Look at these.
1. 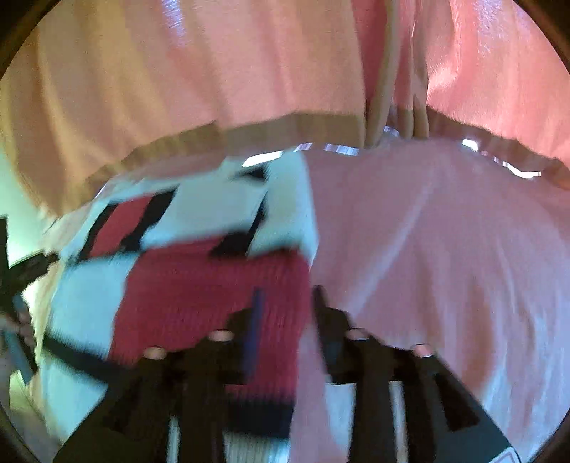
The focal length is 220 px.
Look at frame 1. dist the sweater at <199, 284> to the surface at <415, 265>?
22.5 cm

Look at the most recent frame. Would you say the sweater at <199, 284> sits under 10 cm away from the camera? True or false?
false

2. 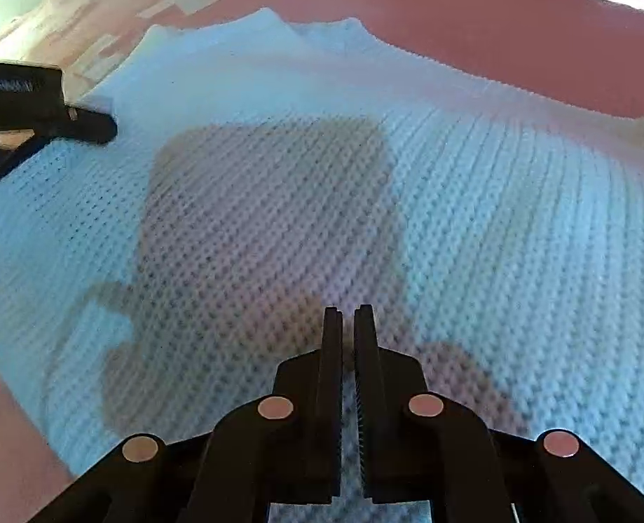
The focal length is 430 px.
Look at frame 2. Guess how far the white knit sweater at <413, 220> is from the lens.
14.0 cm

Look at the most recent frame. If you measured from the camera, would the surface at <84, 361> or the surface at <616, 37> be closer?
the surface at <84, 361>

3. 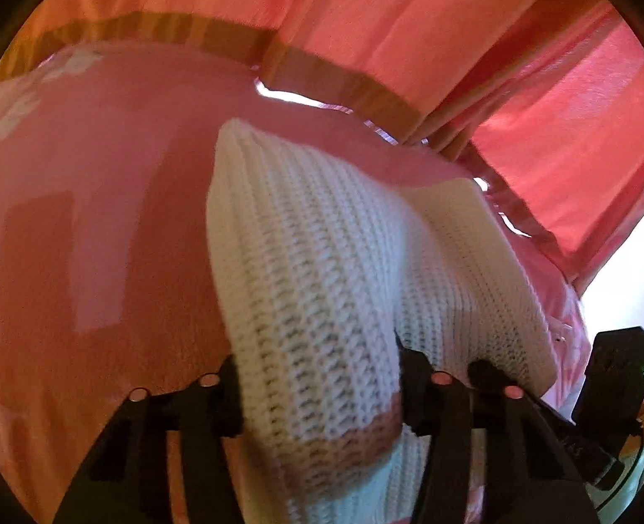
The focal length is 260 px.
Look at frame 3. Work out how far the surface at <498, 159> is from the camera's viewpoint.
46.3 cm

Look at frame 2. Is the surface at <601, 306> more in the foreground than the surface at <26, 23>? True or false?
true

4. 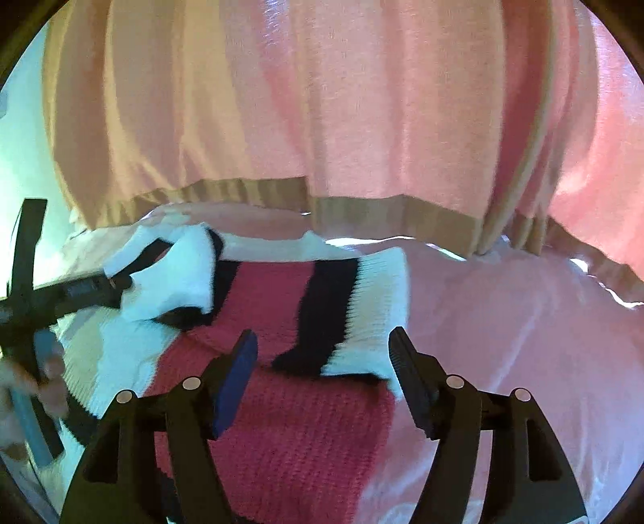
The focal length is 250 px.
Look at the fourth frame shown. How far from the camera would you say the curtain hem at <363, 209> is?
33.7 cm

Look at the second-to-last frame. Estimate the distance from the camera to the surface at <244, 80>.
29.6 cm

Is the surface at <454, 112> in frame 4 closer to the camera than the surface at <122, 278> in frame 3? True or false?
false

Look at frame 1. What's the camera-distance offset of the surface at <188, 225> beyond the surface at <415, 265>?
6.3 cm

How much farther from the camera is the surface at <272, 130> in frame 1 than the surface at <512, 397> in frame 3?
29.7 cm

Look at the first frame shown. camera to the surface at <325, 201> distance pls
29.0 cm

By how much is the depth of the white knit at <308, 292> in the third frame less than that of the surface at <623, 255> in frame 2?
3.0 cm

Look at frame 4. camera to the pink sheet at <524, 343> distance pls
20.6 cm

